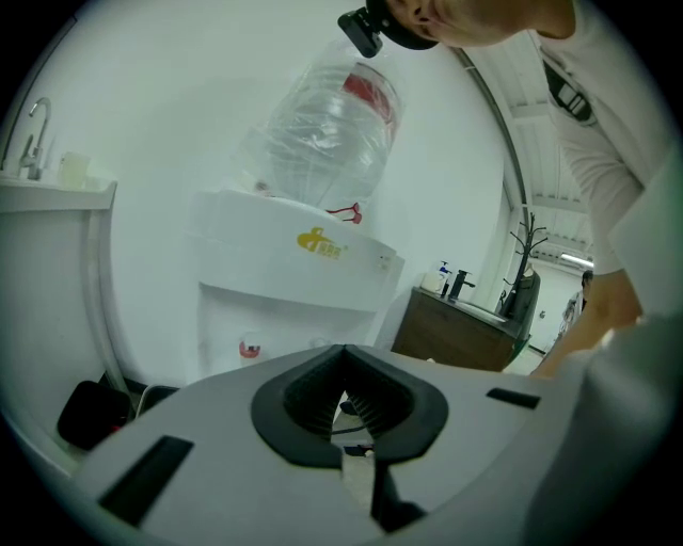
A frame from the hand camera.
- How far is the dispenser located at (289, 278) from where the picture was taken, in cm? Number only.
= 17.2
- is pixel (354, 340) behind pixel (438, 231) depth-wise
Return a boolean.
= False
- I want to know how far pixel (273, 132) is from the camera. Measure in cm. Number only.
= 18.8
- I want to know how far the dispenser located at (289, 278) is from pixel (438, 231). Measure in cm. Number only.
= 79.1
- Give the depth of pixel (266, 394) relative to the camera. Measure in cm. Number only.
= 5.3
